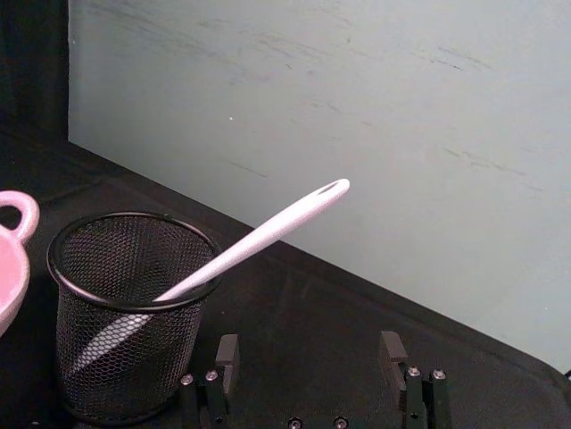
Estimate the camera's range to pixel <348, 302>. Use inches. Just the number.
14.8
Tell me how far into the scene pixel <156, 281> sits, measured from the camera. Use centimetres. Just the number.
24.4
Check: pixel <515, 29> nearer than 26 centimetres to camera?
No
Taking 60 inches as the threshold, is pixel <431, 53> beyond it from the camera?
No
